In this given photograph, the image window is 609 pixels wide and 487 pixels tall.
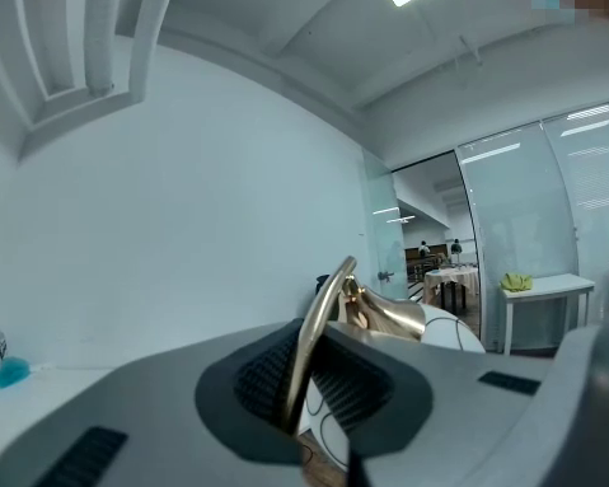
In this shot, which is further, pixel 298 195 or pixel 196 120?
pixel 298 195

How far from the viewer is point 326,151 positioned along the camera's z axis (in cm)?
151.5

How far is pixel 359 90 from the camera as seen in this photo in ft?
6.83

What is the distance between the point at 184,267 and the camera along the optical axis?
764 mm

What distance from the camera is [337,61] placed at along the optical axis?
1.65 metres

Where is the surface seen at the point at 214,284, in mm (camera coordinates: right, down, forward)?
(-419, 195, 845)

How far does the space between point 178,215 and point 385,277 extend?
167.7cm

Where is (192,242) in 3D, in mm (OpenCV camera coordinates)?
(-505, 1, 796)

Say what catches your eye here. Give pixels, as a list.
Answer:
- stem (309, 336)

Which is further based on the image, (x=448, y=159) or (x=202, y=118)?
(x=448, y=159)

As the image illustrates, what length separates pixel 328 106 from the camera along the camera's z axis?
1944 mm

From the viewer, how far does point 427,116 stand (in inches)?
73.14

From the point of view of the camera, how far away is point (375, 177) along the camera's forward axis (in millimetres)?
2019

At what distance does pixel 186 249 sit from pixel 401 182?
333.9cm

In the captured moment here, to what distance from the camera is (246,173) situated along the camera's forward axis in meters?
1.00

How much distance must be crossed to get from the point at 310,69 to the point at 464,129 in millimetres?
1930

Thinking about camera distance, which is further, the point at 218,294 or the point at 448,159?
the point at 448,159

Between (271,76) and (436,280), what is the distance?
3617mm
